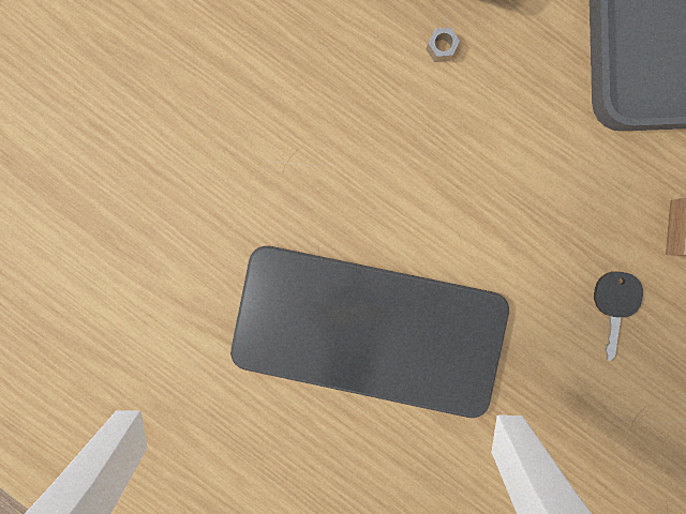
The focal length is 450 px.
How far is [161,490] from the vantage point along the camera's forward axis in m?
0.280

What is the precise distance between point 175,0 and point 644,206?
1.018 feet

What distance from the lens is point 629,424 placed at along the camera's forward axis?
10.69 inches

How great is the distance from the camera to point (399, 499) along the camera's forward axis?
0.906 feet

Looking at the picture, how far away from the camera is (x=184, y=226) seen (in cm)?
27.8

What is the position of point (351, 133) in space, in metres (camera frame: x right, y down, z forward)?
(0.005, -0.075, 0.274)

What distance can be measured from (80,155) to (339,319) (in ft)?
0.620

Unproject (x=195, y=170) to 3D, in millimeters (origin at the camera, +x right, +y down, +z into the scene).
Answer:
(-91, -53, 277)

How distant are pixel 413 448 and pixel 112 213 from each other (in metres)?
0.235

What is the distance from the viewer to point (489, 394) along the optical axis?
265mm

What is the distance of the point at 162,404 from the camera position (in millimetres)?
280

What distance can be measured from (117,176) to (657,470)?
0.374 m

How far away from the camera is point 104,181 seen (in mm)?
279

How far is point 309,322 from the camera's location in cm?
26.8

